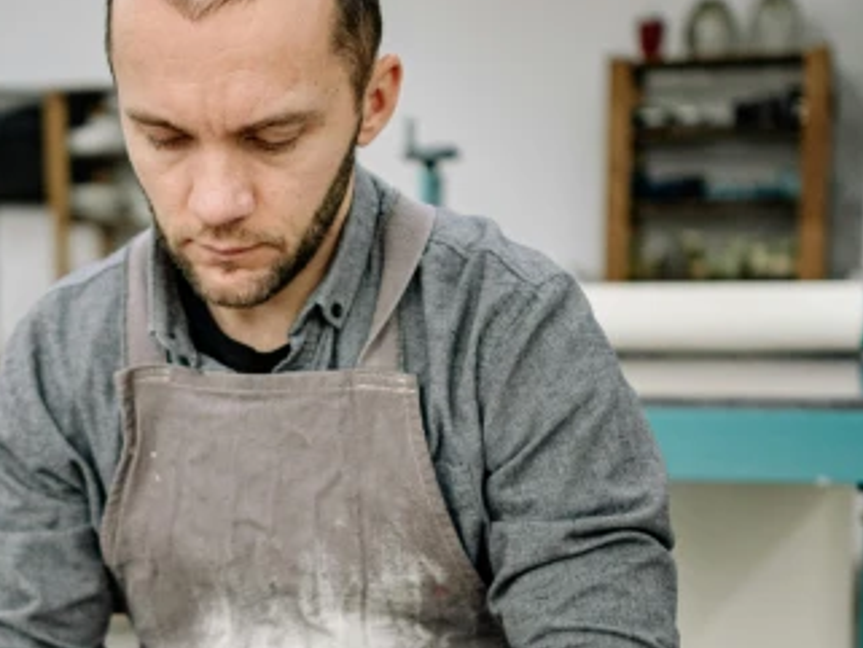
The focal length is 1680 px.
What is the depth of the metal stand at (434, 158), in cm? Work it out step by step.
Edges: (408, 120), (439, 208)
True span: about 18.5 cm
Span in the image = sqrt((439 - 408)^2 + (208 - 120)^2) = 93 px
Distance = focal length * true span / span in the image = 1680 * 18.5 / 93 = 334.2 cm
